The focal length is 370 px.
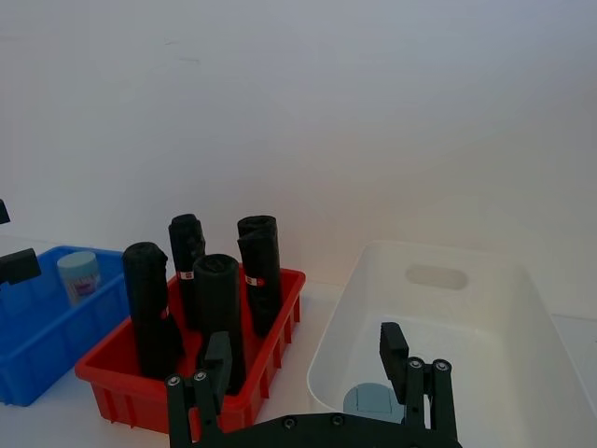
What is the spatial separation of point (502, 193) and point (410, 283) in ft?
0.566

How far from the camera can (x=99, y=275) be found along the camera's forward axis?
1.800 ft

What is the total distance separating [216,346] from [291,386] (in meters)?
0.302

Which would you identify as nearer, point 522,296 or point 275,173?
point 522,296

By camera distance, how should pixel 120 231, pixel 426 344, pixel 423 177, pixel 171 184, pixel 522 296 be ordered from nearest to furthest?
pixel 522 296 < pixel 426 344 < pixel 423 177 < pixel 171 184 < pixel 120 231

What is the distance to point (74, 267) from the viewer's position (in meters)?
0.509

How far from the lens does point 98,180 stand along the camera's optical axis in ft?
2.213

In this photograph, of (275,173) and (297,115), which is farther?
(275,173)

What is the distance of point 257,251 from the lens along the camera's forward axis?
1.426 feet

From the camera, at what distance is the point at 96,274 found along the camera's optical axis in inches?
21.09

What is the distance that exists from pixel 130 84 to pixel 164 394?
1.587 feet

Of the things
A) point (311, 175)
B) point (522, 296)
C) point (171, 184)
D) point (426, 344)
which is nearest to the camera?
point (522, 296)

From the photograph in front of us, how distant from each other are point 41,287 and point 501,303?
25.95 inches

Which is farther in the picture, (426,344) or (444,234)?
(444,234)

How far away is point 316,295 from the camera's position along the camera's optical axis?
59.5 centimetres

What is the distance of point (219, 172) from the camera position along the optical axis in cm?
60.1

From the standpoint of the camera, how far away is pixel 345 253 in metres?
0.594

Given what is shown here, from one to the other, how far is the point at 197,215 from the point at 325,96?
299 mm

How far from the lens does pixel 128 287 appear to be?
370mm

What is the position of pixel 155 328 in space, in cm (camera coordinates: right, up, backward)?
(-15.0, -11.0, -38.8)

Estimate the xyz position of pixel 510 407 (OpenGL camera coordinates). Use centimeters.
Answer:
(22.1, -18.9, -37.6)

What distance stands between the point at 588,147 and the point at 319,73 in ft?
1.148

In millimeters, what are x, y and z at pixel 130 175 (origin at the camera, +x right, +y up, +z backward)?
(-297, 86, -651)
